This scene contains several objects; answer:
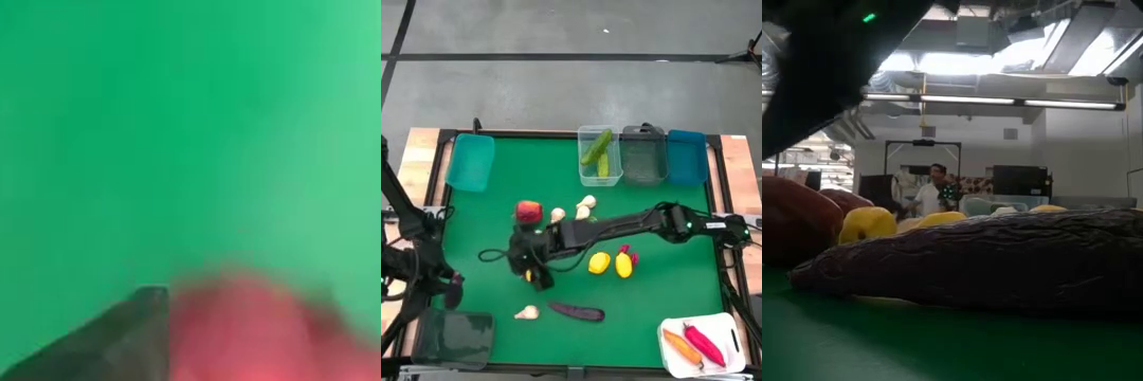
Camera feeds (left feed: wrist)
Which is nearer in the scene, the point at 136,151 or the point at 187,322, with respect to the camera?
the point at 187,322

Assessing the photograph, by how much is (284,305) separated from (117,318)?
4.6cm

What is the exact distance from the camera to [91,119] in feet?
0.65

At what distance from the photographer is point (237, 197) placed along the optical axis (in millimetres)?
197

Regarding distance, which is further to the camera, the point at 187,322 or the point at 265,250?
the point at 265,250

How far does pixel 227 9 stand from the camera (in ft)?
0.69

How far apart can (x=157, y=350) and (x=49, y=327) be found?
0.295 feet

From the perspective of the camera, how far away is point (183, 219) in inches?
7.66

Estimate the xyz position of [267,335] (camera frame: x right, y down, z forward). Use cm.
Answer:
(1.4, 2.7, 12.5)

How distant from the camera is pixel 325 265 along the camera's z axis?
19.3cm

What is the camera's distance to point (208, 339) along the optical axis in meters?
0.12

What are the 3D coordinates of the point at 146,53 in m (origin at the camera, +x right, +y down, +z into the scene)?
(-0.012, -0.040, 0.205)

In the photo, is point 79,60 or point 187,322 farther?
point 79,60

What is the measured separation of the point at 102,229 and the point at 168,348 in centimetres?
8.8

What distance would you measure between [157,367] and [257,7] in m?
0.14

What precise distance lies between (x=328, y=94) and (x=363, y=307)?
65 millimetres

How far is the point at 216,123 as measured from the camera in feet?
0.66

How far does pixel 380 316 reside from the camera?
0.19 meters

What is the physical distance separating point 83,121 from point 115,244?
0.04 metres

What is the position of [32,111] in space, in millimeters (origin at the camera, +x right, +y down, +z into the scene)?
(-43, -22, 198)

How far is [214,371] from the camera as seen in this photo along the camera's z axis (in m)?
0.12
